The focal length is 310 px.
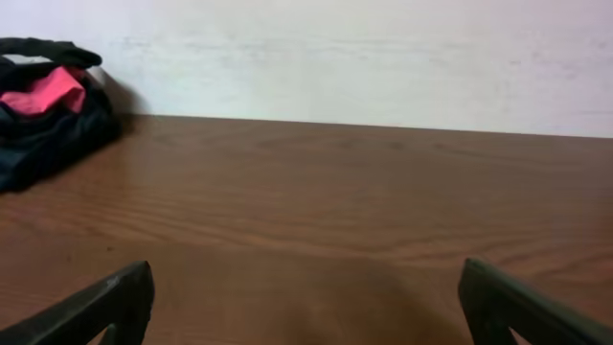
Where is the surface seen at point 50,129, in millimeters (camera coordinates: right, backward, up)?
(-363, -441, 59)

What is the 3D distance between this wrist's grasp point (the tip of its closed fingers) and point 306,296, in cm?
20.5

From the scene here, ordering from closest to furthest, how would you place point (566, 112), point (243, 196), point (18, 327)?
point (18, 327) < point (243, 196) < point (566, 112)

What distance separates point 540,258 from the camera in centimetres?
32.2

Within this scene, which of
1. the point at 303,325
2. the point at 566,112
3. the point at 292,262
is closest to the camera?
the point at 303,325

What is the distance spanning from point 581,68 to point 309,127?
1.554ft

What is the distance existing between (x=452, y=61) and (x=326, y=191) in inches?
13.13

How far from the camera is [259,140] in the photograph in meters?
0.558

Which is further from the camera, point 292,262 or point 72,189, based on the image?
point 72,189

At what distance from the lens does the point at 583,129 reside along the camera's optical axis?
1.865 ft

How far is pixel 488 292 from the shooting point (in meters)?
0.079

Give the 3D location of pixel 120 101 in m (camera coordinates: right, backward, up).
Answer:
(-0.387, -0.652, 0.148)

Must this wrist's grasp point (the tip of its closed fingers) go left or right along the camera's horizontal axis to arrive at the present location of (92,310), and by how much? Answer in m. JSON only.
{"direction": "left", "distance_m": 0.049}

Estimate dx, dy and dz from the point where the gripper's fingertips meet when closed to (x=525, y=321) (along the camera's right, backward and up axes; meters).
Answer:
(0.048, 0.029, 0.002)

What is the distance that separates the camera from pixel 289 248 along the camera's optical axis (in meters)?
0.335

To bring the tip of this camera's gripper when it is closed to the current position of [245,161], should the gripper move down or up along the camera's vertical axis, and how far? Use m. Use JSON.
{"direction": "up", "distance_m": 0.050}

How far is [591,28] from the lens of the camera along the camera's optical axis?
49.1cm

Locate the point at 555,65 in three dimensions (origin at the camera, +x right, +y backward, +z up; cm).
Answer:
(42.7, -52.2, 17.9)

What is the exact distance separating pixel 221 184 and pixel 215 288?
0.581ft

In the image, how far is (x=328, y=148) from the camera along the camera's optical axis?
0.533 meters

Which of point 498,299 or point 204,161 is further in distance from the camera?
point 204,161

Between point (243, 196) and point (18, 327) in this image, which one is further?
point (243, 196)

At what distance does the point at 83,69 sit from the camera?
0.504 meters

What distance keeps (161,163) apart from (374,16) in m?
0.420

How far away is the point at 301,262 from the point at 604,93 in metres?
0.612

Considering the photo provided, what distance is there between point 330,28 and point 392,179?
280 millimetres

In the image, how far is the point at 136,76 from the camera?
2.031ft
